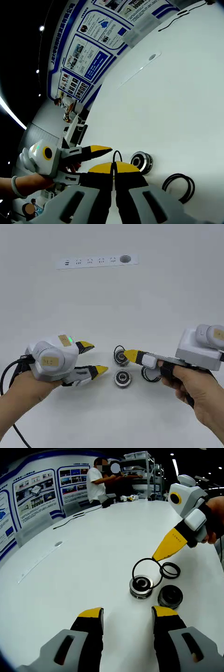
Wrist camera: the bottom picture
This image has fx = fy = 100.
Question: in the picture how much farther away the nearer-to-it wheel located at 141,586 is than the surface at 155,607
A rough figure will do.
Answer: 6 cm

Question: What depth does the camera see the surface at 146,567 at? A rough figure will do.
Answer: 21 cm

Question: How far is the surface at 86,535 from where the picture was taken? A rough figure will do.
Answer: 40 cm

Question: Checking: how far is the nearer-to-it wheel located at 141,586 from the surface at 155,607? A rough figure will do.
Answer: 6 cm

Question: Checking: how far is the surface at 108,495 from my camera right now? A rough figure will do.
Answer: 135 cm

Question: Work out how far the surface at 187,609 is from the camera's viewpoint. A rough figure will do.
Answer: 12 cm

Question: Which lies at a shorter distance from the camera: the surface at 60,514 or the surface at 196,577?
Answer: The surface at 196,577

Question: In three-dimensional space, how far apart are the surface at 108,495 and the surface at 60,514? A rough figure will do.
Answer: 118 cm

